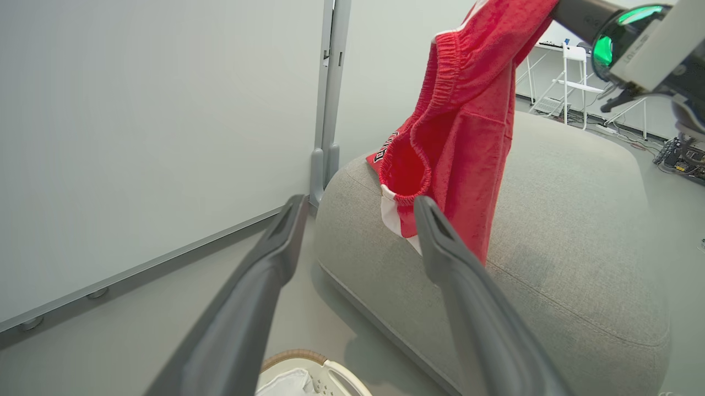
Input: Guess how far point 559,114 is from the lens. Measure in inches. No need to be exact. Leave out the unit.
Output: 116
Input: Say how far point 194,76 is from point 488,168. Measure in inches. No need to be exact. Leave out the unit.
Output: 20
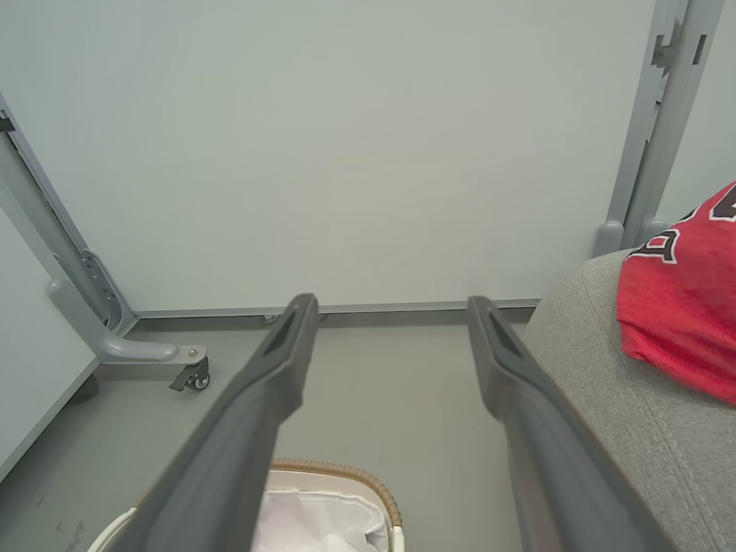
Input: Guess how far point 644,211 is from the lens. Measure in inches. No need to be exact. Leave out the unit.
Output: 23
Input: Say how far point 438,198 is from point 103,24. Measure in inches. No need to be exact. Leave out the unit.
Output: 21
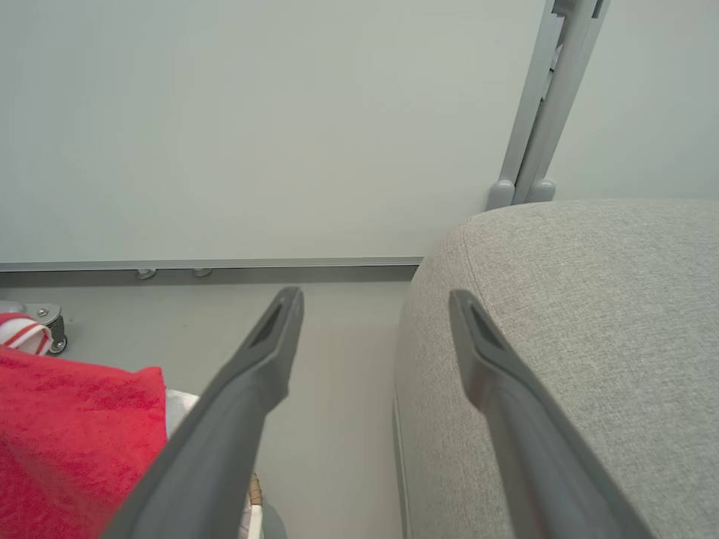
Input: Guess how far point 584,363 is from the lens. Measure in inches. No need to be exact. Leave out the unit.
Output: 8
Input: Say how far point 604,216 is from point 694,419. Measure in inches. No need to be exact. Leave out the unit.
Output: 7
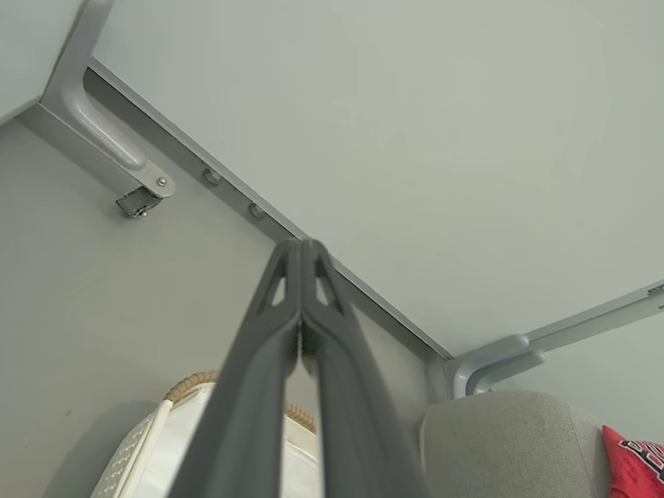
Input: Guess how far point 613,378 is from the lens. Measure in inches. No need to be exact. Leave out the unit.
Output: 38
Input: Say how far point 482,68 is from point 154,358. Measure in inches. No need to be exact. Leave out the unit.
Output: 23
